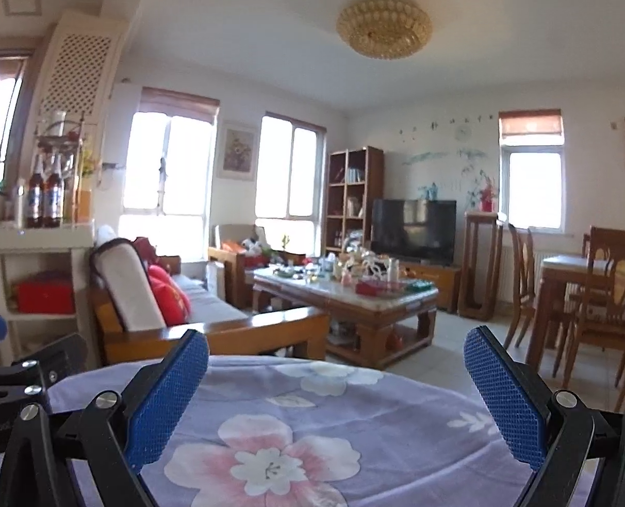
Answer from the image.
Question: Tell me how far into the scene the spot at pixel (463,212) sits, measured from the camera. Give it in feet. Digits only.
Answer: 11.4

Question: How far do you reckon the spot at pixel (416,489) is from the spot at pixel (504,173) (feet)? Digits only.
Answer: 12.3

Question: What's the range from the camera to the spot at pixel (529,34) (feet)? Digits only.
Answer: 5.8

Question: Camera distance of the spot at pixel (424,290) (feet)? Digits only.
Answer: 7.2

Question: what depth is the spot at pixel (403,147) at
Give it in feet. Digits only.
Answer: 13.6

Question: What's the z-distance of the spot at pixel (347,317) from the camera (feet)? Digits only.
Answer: 6.4

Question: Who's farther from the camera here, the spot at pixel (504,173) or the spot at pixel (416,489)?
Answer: spot at pixel (504,173)

